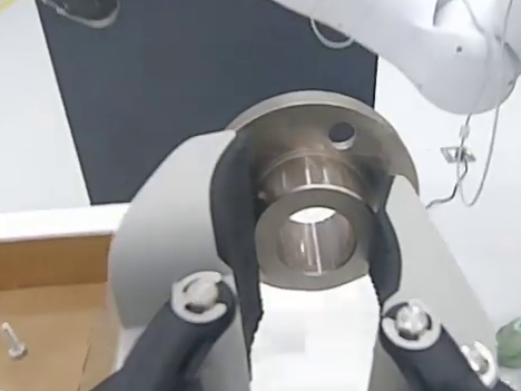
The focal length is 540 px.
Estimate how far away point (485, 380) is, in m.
0.084
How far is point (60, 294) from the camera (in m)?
0.571
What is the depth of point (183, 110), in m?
1.254
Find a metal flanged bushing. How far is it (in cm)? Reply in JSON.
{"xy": [325, 158], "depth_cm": 13.6}
